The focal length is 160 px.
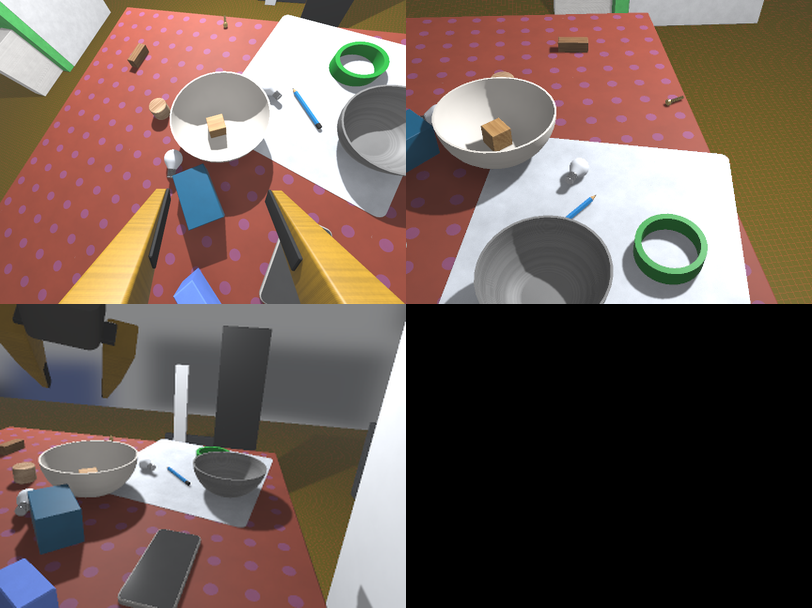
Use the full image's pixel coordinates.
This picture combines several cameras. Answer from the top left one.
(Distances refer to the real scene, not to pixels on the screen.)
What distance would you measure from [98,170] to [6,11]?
1.958m

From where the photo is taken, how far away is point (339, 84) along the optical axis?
344 mm

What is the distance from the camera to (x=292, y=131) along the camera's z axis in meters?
0.330

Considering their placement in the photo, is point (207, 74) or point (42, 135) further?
point (42, 135)

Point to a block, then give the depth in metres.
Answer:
[197,197], 0.267 metres

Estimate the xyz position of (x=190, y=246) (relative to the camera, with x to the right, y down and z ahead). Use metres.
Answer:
(-0.023, 0.172, 0.299)

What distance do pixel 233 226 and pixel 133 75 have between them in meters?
0.450

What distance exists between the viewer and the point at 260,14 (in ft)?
5.328

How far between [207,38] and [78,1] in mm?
2180

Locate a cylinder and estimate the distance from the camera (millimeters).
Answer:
[159,109], 361 millimeters

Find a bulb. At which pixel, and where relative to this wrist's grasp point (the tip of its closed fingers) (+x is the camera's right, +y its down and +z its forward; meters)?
[172,161], offset (-0.068, -0.008, 0.212)

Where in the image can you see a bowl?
(235,109)

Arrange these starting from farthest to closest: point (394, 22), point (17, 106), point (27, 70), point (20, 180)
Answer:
point (17, 106) > point (27, 70) > point (394, 22) > point (20, 180)

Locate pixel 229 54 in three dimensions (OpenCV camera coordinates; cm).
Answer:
(6.6, -24.6, 41.5)

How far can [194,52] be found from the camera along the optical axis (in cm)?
43.6

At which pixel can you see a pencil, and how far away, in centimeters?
[307, 109], 33.1 centimeters

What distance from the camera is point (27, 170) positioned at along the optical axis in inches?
16.08

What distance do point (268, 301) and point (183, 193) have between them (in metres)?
0.209

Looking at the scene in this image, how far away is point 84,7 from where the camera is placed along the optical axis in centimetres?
174.8

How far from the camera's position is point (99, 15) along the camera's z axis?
190.9 centimetres

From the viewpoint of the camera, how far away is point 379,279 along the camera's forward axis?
245 millimetres

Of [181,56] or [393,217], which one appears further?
[181,56]
